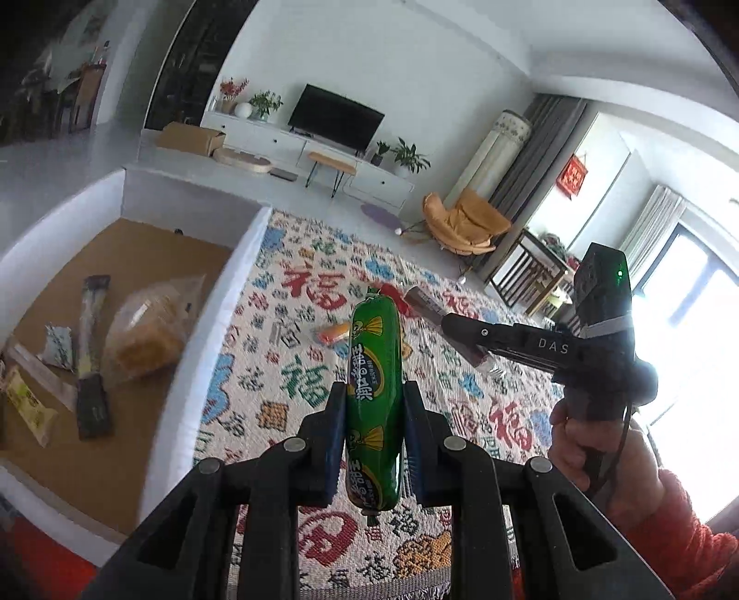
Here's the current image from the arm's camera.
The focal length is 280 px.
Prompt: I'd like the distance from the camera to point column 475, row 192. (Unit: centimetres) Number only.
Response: 262.6

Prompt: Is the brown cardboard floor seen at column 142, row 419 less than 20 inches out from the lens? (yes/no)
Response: Yes.

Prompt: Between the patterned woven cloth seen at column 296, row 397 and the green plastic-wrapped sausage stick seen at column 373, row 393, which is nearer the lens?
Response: green plastic-wrapped sausage stick

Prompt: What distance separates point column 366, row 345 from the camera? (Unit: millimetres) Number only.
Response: 119

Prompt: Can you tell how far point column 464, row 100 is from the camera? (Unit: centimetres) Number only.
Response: 227.7

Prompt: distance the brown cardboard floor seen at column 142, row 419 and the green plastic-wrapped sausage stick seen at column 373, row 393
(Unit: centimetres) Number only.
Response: 25.1

